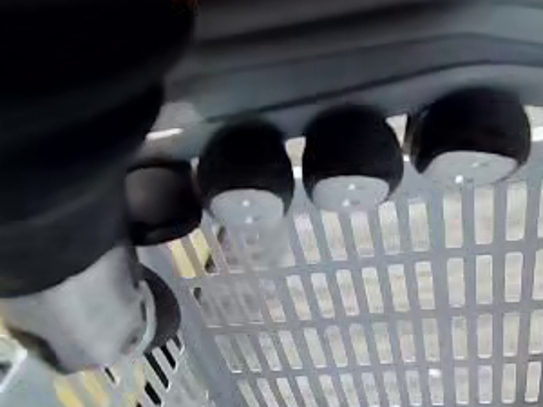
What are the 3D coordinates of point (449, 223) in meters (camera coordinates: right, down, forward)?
(0.097, 0.011, 0.305)

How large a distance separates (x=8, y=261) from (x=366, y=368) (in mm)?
311

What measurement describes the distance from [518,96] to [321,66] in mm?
32

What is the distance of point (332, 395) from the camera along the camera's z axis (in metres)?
0.368

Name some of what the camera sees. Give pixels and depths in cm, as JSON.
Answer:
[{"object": "basket handle", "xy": [404, 47], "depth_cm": 8.4}]

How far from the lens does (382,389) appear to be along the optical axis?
1.173 feet

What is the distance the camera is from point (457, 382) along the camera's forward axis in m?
0.344

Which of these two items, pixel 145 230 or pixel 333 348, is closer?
pixel 145 230

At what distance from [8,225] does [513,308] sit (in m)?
0.295

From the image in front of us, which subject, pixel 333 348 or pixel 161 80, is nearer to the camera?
pixel 161 80

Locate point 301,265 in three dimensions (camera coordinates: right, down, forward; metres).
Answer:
(0.017, 0.035, 0.310)

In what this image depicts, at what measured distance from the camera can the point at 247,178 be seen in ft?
0.310

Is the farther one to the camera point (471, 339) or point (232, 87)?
point (471, 339)

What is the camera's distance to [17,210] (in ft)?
0.203

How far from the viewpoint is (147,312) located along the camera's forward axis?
0.101 m

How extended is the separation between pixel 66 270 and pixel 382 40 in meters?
0.057

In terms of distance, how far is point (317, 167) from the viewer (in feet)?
0.311

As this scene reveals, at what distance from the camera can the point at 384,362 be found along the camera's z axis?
34.4 centimetres
